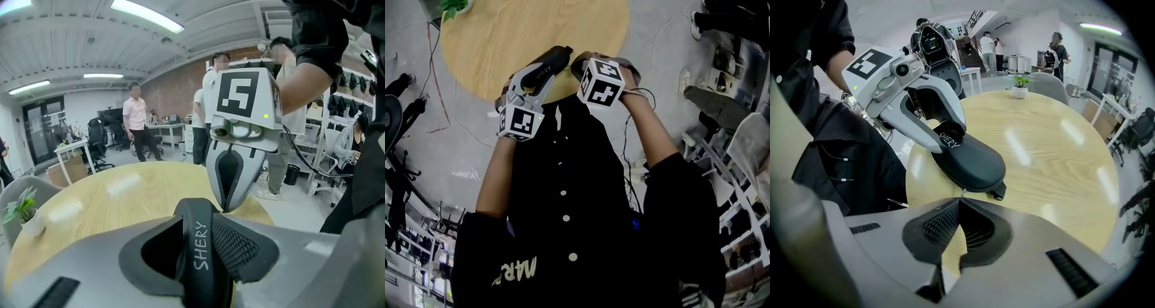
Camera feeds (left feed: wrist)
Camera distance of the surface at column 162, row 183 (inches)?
11.5 inches.
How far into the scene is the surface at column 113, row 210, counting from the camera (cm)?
19.3 centimeters.
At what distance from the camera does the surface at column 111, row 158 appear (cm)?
313.4 centimeters.
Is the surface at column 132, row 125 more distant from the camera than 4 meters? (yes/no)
No.
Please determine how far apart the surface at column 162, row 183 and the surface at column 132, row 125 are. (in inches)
85.9 inches.
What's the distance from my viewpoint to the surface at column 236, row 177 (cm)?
14.6 centimeters.
